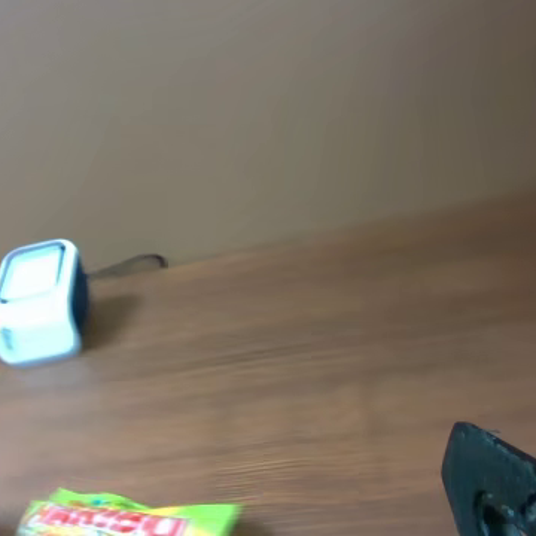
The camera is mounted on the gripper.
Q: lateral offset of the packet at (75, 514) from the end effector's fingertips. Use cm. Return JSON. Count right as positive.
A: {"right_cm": -7.9}
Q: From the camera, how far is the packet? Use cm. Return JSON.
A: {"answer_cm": 27.7}
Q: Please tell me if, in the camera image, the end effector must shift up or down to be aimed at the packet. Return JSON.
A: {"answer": "down"}
